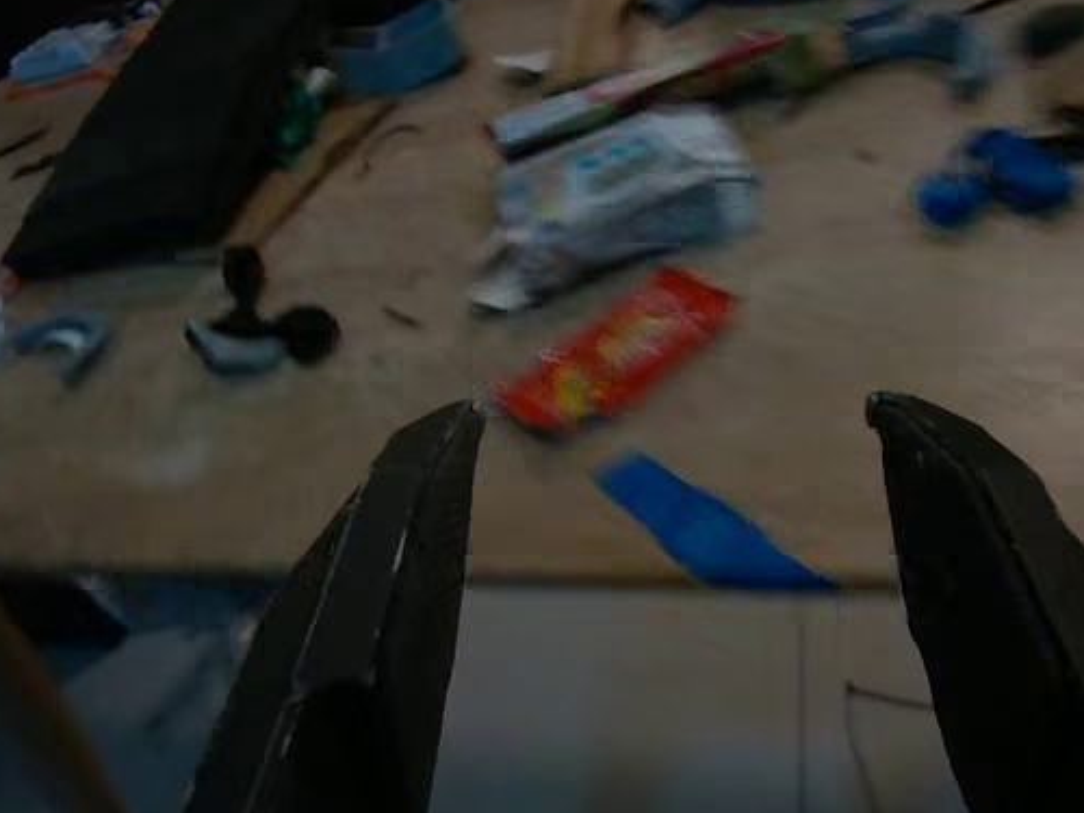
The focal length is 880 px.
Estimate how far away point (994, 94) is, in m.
0.304
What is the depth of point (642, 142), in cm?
31.4
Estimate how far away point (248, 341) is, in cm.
31.1
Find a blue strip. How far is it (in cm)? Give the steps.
Pixel: (725, 549)
Edge pixels: (687, 571), (730, 508)
Size in the image = √((730 − 687)² + (571 − 508)²) = 76 px
Physical size ≈ 1.8 cm
Depth = focal length × physical size / size in the image = 880 × 1.8 / 76 = 20.8 cm
